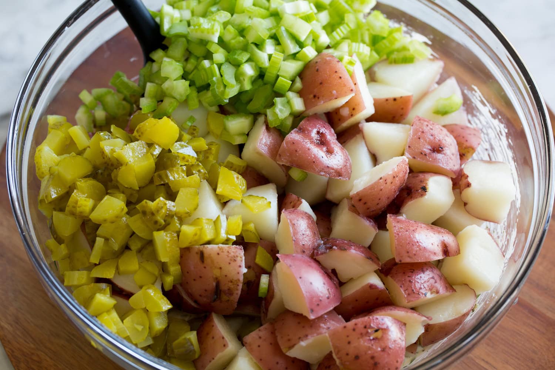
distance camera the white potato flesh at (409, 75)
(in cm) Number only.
38.6
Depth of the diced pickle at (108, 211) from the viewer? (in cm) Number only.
32.2
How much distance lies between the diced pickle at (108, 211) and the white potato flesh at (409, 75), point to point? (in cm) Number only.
16.9
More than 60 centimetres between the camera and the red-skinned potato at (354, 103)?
No.
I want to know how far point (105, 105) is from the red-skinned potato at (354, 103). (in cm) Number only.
13.2
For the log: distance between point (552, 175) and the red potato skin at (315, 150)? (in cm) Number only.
11.2
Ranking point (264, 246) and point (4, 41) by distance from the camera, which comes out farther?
point (4, 41)
